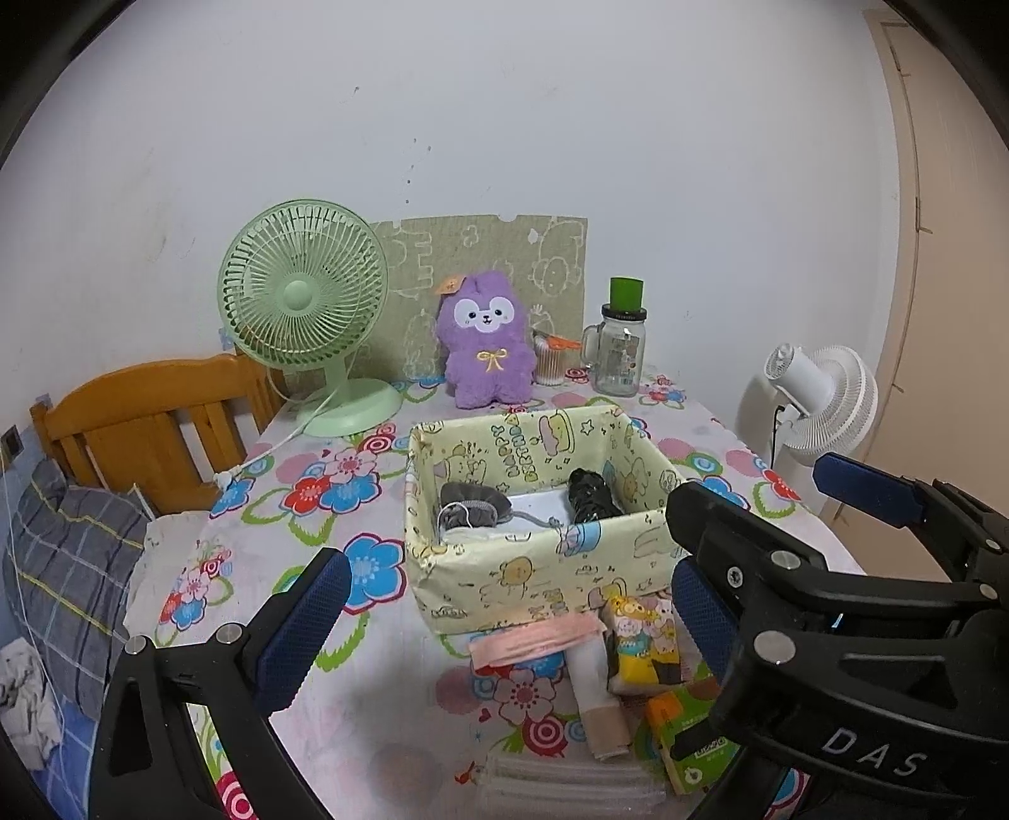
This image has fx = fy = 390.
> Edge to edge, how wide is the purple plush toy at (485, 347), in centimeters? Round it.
13 centimeters
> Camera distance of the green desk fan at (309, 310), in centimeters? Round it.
38 centimeters
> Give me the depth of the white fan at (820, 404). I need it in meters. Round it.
0.62 meters
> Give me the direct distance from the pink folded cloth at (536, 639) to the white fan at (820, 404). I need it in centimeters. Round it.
77 centimeters
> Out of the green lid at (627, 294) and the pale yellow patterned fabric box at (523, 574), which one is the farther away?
The green lid
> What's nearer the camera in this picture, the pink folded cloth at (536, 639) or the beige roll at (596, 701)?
The beige roll
